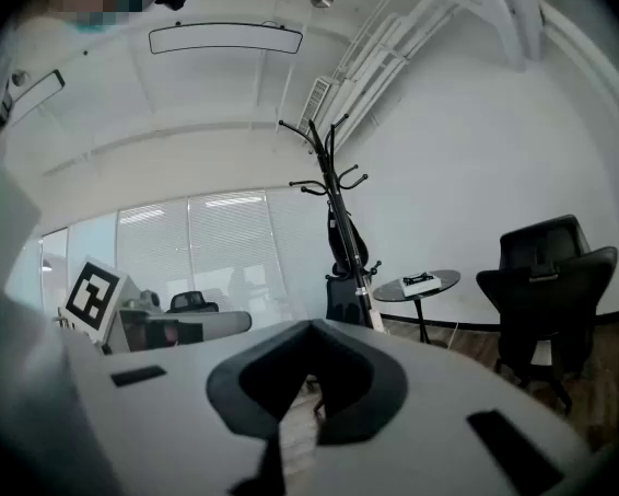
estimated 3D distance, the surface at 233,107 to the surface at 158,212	5.9 ft
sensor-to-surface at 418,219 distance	5.3 ft
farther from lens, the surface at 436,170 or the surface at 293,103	the surface at 293,103
